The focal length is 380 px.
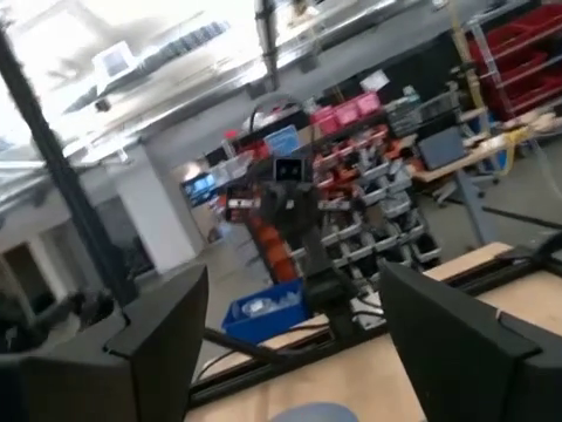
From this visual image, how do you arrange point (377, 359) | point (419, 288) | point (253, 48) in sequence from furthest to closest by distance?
point (253, 48)
point (377, 359)
point (419, 288)

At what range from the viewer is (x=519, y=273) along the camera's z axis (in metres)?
0.705

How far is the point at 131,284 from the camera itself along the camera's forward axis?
2.338 ft

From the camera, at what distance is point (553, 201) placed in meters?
3.187

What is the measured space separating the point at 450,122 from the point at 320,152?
2.604ft

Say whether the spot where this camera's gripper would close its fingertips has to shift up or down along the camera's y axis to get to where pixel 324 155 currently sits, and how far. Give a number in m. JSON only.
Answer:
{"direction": "up", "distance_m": 0.364}

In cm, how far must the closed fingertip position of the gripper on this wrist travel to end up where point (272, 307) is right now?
249.7

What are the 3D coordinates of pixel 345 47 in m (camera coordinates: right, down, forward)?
(0.829, -2.107, 4.933)

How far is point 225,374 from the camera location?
780mm

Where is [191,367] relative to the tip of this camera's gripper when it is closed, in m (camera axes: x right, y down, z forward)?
(-0.024, 0.017, -0.023)

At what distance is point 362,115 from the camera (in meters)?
2.317

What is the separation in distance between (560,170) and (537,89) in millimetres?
1523

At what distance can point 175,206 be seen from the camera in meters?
5.228

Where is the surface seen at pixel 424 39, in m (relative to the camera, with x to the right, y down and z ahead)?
(1.800, -2.164, 4.873)

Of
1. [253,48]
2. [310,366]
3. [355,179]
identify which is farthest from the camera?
[253,48]

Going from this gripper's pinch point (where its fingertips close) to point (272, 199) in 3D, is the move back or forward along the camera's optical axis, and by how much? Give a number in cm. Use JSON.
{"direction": "forward", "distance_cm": 39.2}

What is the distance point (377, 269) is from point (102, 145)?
4224mm

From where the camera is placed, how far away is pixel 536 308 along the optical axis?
60.5 centimetres

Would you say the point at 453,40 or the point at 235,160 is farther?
the point at 453,40

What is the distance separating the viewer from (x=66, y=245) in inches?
183.41

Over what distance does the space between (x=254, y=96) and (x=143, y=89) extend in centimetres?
143.5

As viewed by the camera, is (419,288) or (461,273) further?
(461,273)

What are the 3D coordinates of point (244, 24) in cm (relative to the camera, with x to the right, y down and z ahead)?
(-41.6, -207.8, 417.8)

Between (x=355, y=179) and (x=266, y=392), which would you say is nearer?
(x=266, y=392)

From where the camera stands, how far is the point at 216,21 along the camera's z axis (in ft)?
13.031

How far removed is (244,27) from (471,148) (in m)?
2.950

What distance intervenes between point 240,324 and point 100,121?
3597 mm
